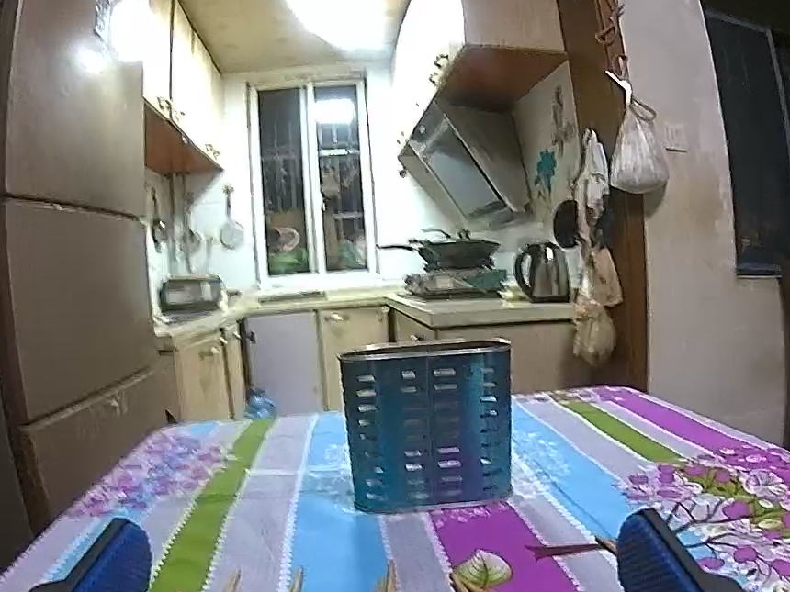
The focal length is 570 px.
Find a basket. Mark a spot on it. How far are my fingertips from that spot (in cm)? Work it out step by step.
Where the fingertips would meet: at (383, 513), depth ~ 13.1 cm
Basket: at (425, 407), depth ~ 47.5 cm
Ahead = object depth - fingertip depth = 47.5 - 13.1 = 34.4 cm
Right of the fingertips ~ 3.5 cm
Down from the fingertips ~ -0.1 cm
Straight-line distance = sqrt(ahead**2 + right**2 + down**2) = sqrt(34.4**2 + 3.5**2 + (-0.1)**2) = 34.6 cm
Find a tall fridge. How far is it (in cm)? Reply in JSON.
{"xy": [16, 357], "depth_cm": 71.1}
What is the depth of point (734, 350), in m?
1.53
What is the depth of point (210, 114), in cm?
288.6
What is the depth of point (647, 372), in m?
1.50
